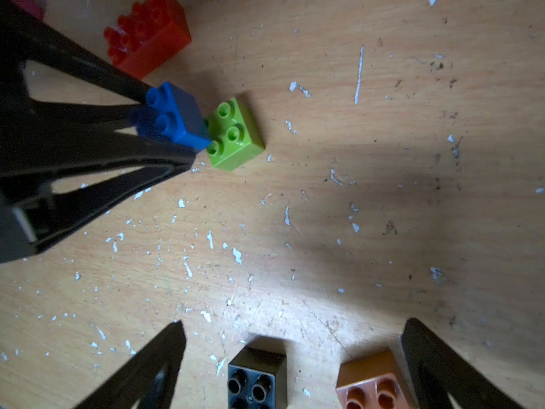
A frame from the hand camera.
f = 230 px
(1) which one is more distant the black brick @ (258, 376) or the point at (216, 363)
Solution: the point at (216, 363)
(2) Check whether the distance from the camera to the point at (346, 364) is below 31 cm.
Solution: yes
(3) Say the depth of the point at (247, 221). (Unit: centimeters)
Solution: approx. 16.1 cm
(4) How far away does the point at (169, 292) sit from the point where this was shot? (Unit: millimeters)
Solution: approx. 186 mm
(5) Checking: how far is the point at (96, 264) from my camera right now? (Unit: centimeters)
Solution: approx. 22.0 cm
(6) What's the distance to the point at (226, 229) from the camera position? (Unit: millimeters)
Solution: approx. 167 mm
